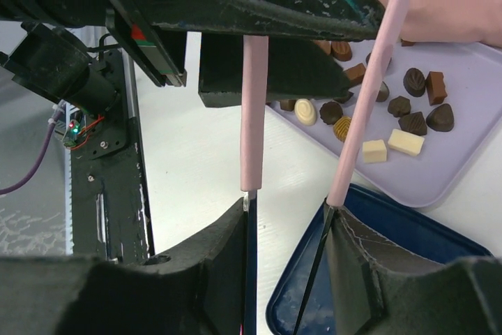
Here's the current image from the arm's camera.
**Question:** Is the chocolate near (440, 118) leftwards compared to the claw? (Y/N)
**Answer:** N

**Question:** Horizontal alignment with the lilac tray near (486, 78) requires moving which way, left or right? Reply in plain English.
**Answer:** Relative to my fingers, the lilac tray near (486, 78) is on my right.

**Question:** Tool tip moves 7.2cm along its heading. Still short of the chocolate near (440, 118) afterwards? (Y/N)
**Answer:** Y

